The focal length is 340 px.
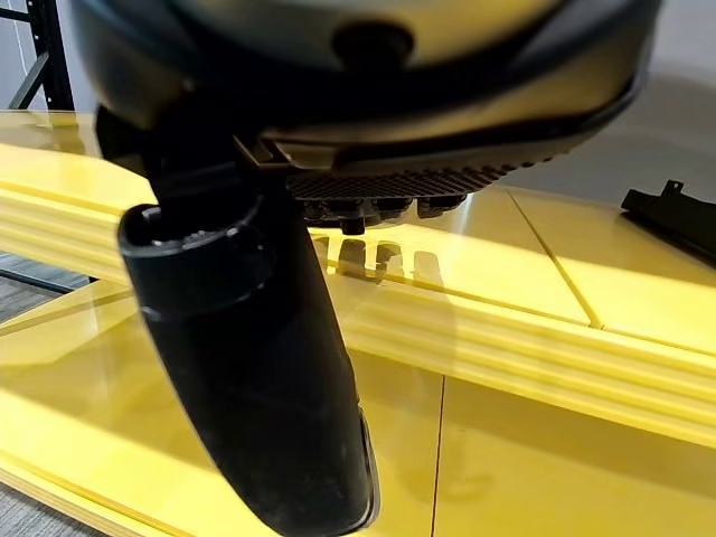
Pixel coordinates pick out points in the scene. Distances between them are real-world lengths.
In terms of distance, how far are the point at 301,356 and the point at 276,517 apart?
1.79 inches

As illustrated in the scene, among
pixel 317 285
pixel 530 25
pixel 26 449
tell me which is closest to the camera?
pixel 530 25

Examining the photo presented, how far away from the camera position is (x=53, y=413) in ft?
1.658

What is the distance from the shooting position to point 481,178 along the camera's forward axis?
69mm

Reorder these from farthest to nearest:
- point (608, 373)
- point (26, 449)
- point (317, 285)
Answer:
point (26, 449), point (608, 373), point (317, 285)

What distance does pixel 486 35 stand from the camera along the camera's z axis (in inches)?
1.79

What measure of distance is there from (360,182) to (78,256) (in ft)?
0.725

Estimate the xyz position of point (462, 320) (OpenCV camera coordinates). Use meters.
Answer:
(0.050, 0.019, 0.159)

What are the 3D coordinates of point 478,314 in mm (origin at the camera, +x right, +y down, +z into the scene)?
(56, 16, 156)

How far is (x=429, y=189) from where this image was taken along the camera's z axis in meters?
0.075

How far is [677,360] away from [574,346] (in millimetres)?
40

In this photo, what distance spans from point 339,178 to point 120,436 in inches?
23.33

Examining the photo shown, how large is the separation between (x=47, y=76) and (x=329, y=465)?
978mm

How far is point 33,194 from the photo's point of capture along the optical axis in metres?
0.207

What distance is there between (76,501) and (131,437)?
0.292 feet

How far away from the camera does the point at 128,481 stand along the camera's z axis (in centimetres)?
43.7

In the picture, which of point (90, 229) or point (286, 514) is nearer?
point (286, 514)

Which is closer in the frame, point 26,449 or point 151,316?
point 151,316

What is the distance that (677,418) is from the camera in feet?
0.491

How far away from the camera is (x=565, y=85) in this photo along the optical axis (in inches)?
1.91

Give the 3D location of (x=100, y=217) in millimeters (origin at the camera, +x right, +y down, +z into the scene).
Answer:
(-143, -35, 187)

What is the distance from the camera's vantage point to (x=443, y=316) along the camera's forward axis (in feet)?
0.528

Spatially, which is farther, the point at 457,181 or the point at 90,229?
the point at 90,229
